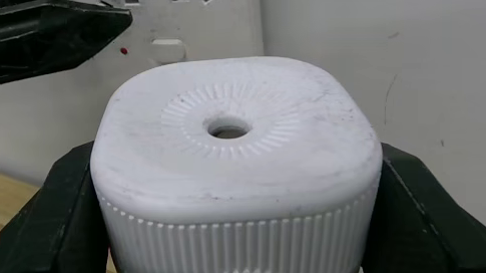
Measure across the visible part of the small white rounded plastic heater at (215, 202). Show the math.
True size ≈ 4.8 cm
Endpoints: (100, 202), (373, 202)
Apparent size = 373 - 100 = 273 px
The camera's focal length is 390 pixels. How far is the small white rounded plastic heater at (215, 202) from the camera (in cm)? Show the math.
Distance from the camera = focal length · true size / apparent size = 390 · 4.8 / 273 = 6.9 cm
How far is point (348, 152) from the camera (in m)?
0.068
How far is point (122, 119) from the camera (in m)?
0.082
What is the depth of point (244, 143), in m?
0.073
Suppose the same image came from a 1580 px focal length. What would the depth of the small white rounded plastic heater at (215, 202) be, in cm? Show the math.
Distance from the camera = focal length · true size / apparent size = 1580 · 4.8 / 273 = 27.8 cm
